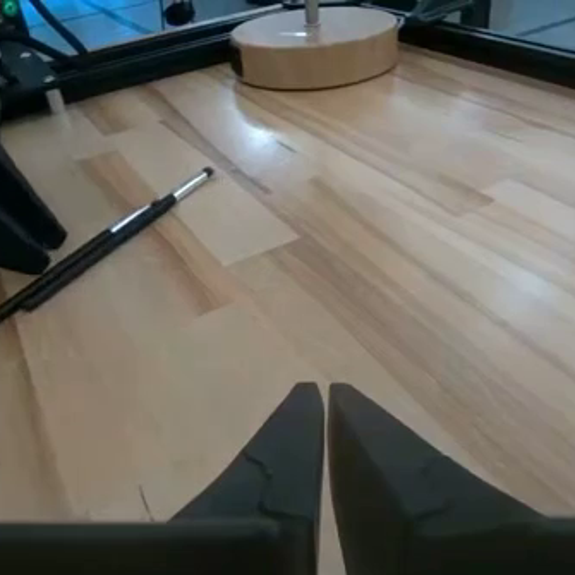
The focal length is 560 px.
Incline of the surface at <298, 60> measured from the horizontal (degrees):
73°
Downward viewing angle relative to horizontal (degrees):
37°
